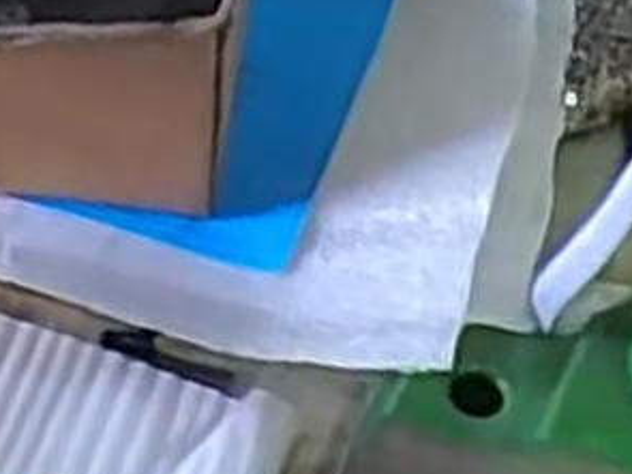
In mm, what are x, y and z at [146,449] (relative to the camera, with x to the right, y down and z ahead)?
(-42, 52, 417)

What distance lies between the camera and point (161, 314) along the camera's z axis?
438mm

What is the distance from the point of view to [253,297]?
43.6 cm

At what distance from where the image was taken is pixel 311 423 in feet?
1.41

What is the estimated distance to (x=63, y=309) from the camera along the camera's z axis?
1.445 ft

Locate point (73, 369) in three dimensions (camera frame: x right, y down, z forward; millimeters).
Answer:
(-62, 34, 431)

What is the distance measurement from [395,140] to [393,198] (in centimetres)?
2.1

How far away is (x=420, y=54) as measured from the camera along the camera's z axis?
482 millimetres

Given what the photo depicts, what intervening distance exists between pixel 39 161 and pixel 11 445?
78 mm

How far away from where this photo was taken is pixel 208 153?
0.44 m

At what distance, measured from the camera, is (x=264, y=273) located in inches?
17.44

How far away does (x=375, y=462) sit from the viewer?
1.244ft

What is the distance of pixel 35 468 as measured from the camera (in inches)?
16.15

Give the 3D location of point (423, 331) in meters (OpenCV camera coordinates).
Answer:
(0.025, 0.023, 0.417)

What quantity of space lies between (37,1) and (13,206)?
0.186ft

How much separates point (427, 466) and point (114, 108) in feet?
0.39

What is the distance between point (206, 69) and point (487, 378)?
100mm
